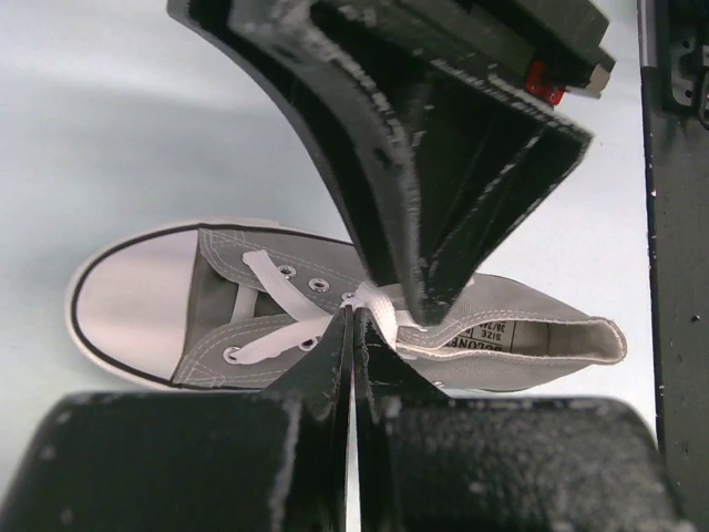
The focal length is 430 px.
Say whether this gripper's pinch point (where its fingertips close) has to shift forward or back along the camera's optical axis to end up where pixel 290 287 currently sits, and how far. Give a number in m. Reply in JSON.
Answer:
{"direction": "forward", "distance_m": 0.036}

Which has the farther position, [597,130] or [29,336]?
[597,130]

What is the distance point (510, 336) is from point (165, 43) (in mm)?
265

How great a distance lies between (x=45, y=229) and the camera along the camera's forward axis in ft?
0.74

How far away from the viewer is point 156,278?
194mm

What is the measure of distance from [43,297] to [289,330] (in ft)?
0.46

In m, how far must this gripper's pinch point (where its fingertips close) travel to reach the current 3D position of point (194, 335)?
0.08

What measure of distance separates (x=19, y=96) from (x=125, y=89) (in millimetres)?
54

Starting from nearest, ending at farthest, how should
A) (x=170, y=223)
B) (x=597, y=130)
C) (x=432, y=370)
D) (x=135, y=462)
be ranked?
(x=135, y=462) < (x=432, y=370) < (x=170, y=223) < (x=597, y=130)

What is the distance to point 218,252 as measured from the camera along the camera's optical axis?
20.1 centimetres

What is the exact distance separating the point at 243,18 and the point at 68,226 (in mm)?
204

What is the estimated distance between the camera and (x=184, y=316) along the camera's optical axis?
0.19m

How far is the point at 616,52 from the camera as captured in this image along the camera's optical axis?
32.0cm

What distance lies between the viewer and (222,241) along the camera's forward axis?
20.7 centimetres

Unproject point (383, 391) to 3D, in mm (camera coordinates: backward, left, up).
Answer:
(-81, -5, -23)

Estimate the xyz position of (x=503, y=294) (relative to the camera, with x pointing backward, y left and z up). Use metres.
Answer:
(-0.221, -0.074, -0.013)

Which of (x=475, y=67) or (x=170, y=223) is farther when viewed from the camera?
(x=170, y=223)

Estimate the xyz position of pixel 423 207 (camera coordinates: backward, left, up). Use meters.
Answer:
(-0.119, -0.018, 0.017)

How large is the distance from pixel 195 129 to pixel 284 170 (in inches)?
2.19

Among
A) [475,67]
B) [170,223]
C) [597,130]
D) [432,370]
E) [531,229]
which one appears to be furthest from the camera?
[597,130]

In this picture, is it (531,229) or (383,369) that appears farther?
(531,229)

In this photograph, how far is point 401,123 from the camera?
94 mm

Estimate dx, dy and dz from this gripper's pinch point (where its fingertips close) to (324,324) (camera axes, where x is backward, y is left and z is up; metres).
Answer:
(-0.030, 0.012, -0.005)

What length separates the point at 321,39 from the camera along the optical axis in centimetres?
7.4

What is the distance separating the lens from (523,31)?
0.326 feet

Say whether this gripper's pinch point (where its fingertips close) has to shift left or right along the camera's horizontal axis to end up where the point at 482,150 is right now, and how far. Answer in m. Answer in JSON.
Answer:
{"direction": "right", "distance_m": 0.036}

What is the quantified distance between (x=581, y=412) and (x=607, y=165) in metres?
0.32
